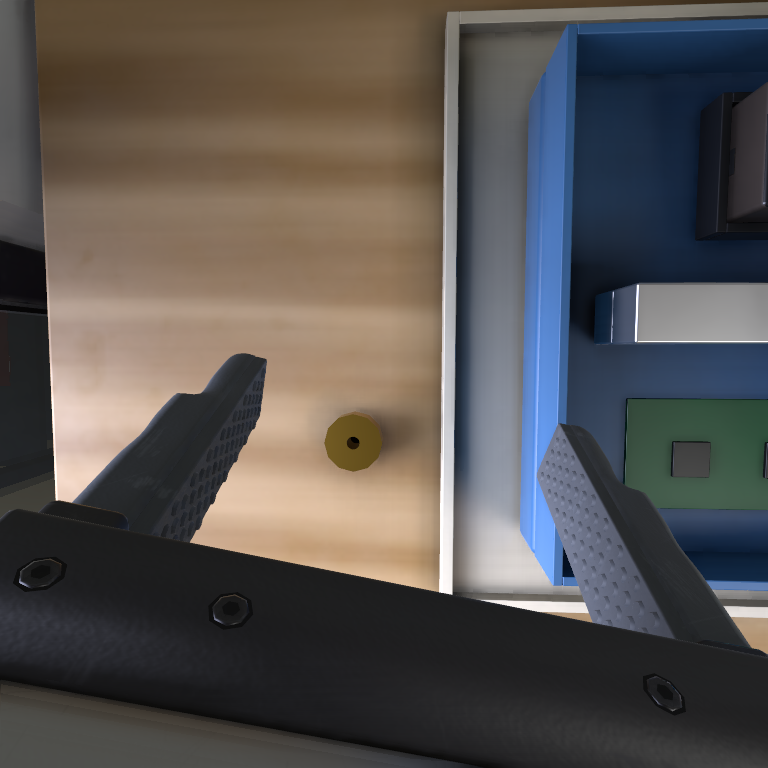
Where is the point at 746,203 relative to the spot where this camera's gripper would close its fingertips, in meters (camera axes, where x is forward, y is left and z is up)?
(0.042, -0.133, 0.080)

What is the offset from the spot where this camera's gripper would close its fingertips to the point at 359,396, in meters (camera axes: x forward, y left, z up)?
(0.123, 0.020, 0.004)

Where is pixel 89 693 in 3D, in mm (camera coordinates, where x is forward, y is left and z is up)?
(46, 27, -28)

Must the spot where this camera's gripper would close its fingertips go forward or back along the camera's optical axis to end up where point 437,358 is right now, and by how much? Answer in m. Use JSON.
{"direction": "forward", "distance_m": 0.120}

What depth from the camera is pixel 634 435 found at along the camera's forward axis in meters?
0.226

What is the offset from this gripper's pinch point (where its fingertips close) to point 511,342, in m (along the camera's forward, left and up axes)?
(0.110, -0.059, 0.032)

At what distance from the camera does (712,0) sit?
0.831ft

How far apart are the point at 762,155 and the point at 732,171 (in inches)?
0.65

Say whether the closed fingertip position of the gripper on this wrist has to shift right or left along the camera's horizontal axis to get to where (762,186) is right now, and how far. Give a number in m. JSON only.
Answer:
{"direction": "right", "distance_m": 0.132}

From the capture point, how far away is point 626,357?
0.742ft

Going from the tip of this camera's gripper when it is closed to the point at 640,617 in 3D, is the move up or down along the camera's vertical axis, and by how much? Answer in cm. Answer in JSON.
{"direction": "down", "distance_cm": 3.3}

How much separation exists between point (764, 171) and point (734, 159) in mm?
20

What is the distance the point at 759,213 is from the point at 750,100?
4.3 centimetres

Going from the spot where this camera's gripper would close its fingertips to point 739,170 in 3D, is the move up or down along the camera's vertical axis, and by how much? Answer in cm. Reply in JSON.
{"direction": "up", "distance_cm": 9.5}

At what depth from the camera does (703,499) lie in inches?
8.93

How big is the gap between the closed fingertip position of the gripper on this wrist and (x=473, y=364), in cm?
12.0

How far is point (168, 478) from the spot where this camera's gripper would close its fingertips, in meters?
0.076

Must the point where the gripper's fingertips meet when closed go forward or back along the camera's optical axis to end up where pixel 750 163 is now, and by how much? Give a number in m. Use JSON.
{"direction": "forward", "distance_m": 0.040}

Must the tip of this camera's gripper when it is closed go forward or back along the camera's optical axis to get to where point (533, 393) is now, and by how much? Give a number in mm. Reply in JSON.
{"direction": "forward", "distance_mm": 81}

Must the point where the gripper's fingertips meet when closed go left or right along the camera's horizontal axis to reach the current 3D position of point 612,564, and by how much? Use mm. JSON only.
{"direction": "right", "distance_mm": 41}
